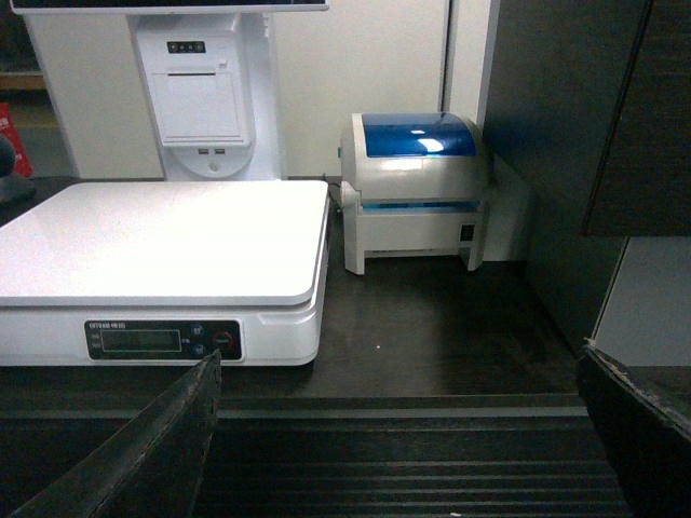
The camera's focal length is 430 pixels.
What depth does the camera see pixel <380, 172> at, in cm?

That's 48.1cm.

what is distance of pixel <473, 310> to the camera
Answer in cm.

The depth is 47.7cm.

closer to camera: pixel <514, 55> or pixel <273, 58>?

Pixel <514, 55> is nearer.

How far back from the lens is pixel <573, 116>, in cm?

28.1cm from the camera.

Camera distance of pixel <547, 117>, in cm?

It's about 31.9cm away.

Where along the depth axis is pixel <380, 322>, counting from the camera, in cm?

Close to 46.3cm.

